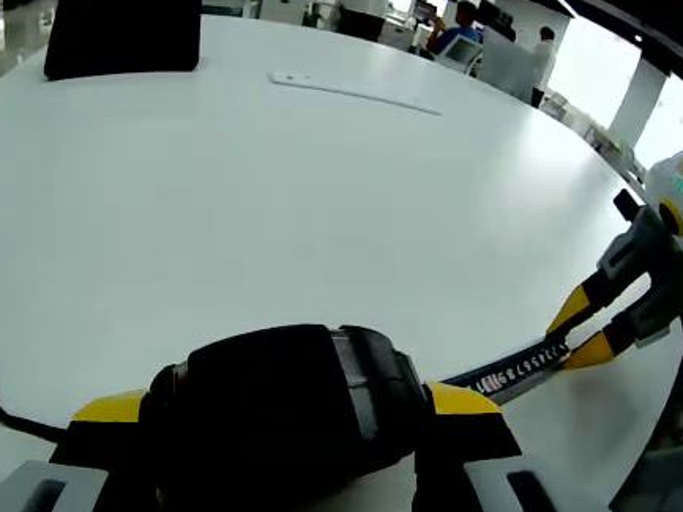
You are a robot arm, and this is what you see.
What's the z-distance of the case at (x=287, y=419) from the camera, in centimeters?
6.5 cm

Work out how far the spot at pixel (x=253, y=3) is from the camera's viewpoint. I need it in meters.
2.497 m

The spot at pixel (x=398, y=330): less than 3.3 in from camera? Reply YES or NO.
NO

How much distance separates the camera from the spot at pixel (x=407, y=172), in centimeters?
32.2 cm

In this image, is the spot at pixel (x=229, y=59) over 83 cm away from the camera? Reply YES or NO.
NO

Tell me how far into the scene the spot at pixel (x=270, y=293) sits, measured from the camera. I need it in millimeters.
182 mm

